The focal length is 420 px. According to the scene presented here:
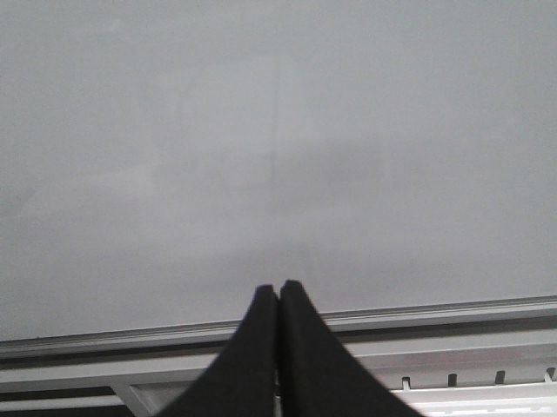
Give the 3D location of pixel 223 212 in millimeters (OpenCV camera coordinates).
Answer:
(-36, 8, 263)

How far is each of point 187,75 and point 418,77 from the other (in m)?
0.112

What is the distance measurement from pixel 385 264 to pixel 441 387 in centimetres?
18.0

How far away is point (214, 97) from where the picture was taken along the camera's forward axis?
0.217 meters

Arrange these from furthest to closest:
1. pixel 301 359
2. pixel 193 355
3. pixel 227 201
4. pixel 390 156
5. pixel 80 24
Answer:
pixel 193 355 > pixel 227 201 > pixel 390 156 > pixel 80 24 > pixel 301 359

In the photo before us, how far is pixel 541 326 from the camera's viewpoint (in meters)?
0.326

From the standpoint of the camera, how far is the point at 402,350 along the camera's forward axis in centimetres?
33.9

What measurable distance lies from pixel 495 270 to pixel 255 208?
0.532 ft

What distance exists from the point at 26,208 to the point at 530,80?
0.960ft

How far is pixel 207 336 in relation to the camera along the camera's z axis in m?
0.337

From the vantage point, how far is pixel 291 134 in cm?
22.7

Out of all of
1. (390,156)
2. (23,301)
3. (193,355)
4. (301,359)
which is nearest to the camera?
(301,359)

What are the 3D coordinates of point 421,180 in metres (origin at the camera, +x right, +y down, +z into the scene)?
(0.079, -0.011, 0.240)

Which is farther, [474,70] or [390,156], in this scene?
[390,156]

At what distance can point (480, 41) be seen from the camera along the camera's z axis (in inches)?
7.66

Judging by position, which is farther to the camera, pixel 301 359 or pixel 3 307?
pixel 3 307

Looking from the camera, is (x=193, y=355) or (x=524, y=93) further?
(x=193, y=355)

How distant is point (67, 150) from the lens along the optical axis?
0.792 feet

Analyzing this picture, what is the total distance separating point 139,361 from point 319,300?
0.184 metres

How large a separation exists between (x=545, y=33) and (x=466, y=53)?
0.110ft

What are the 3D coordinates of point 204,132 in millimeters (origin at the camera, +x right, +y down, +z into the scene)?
(-41, -36, 229)

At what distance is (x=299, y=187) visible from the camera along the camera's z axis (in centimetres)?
24.8

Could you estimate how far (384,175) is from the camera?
239 mm
